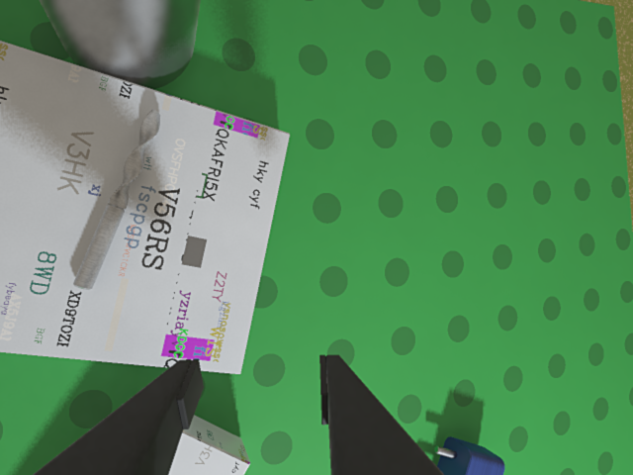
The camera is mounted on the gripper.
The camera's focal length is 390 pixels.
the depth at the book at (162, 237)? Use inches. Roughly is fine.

7 in.

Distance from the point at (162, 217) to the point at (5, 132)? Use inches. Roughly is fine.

3 in.

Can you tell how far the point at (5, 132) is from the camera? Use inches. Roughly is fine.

7 in.

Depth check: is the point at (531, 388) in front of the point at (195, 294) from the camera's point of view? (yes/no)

No.

